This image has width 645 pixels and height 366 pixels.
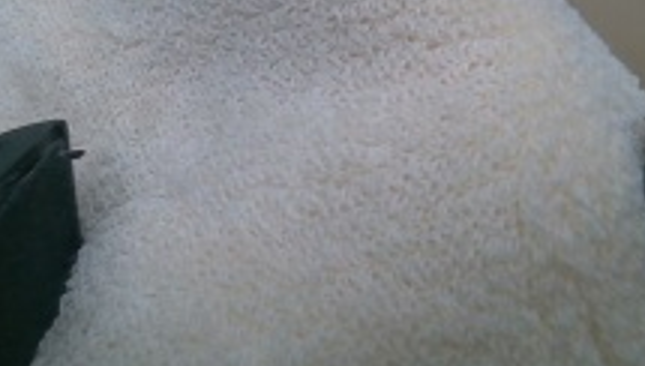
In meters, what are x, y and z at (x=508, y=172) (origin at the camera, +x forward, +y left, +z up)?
(0.086, -0.024, 0.002)

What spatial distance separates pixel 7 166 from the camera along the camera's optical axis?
0.077 m

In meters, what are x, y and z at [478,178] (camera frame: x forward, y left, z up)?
(0.086, -0.020, 0.001)

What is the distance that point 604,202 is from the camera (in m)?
0.088

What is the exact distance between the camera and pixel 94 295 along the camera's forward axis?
88 millimetres

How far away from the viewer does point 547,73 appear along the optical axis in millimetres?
89

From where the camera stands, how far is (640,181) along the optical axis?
0.297ft

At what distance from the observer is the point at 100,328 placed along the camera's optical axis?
0.086m

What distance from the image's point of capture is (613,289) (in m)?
0.087

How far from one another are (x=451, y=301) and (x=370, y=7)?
41mm

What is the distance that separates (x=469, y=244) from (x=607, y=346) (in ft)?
0.069

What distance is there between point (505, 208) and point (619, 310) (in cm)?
1.9

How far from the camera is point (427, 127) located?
8.9 cm

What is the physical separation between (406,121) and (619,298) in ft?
0.115

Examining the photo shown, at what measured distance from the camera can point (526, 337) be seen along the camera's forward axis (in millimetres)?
85

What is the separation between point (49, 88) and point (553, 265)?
0.079m

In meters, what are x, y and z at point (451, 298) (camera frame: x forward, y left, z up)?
(0.085, -0.016, -0.014)

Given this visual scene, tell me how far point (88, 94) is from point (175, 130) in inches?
0.62
